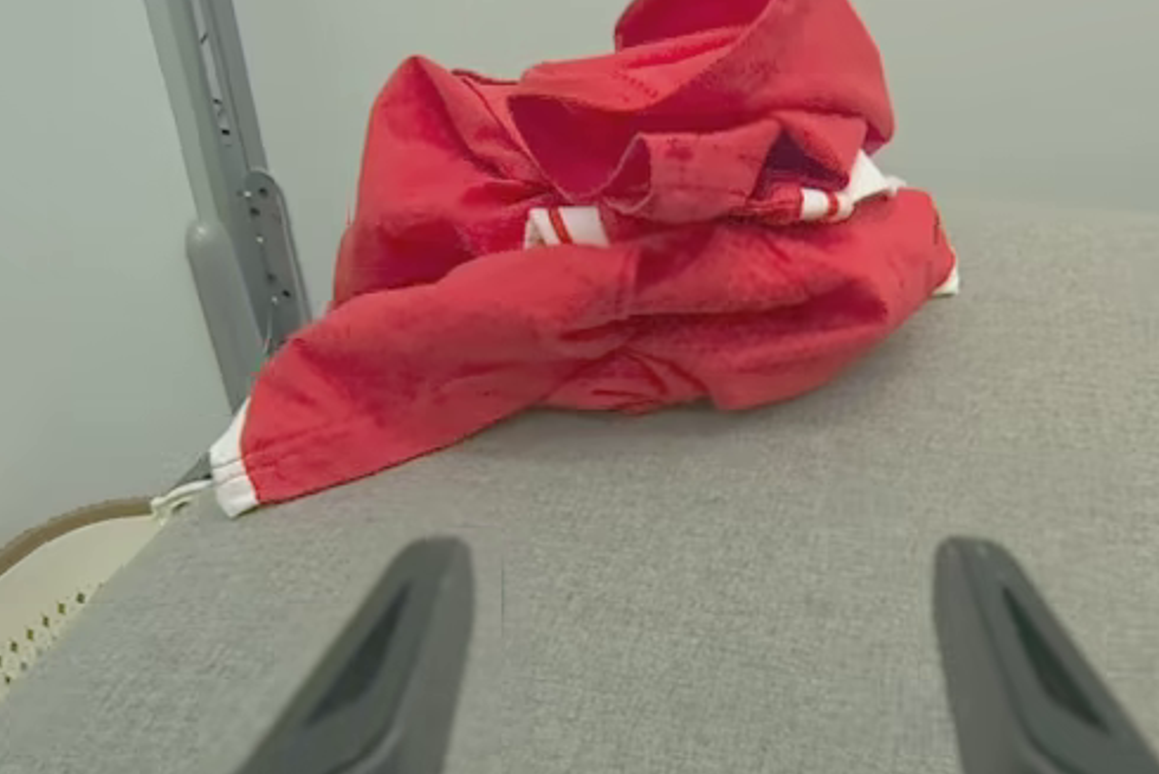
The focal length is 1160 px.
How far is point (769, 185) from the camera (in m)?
0.338
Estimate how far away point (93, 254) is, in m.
0.765
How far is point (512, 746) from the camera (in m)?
0.277
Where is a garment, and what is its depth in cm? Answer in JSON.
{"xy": [637, 242], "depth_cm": 32.5}
